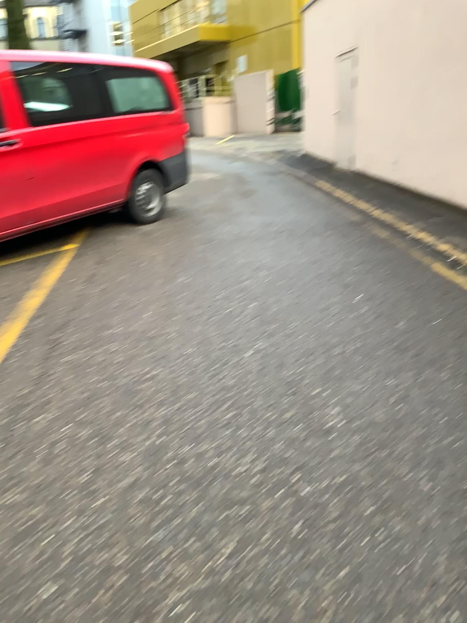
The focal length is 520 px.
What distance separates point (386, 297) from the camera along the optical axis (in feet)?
12.8

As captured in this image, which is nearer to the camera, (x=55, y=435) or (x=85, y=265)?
(x=55, y=435)

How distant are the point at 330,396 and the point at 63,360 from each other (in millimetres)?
1521

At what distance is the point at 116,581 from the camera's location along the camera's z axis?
5.12 ft

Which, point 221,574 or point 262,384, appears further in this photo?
point 262,384

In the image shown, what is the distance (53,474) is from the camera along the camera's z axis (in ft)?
6.65

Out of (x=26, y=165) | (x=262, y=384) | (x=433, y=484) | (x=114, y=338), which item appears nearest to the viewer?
(x=433, y=484)

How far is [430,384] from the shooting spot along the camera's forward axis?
2.54 meters

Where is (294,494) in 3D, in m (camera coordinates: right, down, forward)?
(0.23, 0.70, 1.90)

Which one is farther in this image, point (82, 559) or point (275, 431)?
point (275, 431)

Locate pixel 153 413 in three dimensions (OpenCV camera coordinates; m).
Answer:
(-0.37, 0.51, 2.43)

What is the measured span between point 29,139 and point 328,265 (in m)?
2.97

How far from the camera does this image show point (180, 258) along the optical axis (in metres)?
4.99

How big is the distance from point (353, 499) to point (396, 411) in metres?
0.65

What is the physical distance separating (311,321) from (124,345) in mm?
1238

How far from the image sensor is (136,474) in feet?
6.63

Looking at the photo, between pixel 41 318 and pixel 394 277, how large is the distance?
279cm

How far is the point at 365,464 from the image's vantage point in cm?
205

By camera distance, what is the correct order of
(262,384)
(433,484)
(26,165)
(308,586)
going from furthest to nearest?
1. (26,165)
2. (262,384)
3. (433,484)
4. (308,586)

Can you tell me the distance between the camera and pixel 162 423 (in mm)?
2355

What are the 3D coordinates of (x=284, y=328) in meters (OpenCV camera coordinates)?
(0.34, 0.15, 3.35)

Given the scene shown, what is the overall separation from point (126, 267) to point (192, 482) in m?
3.02

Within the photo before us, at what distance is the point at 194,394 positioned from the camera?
259 cm
